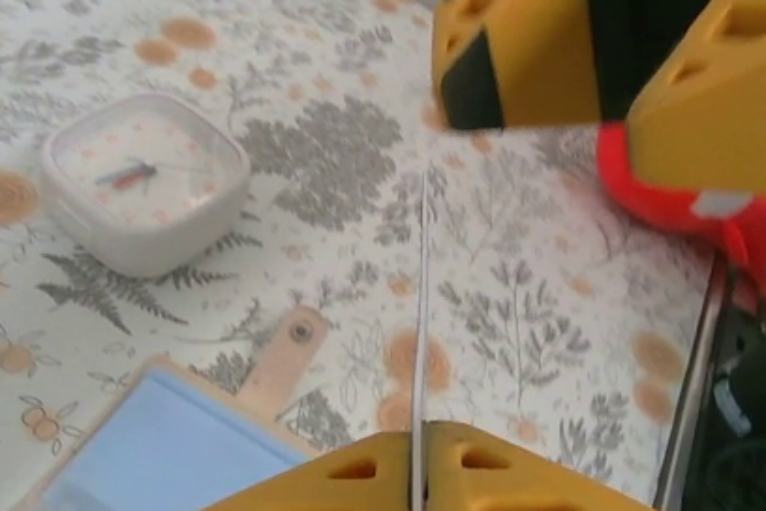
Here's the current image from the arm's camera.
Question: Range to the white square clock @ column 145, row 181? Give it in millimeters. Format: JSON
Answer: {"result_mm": 382}

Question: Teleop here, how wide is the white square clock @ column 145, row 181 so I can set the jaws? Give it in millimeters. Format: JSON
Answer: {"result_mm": 96}

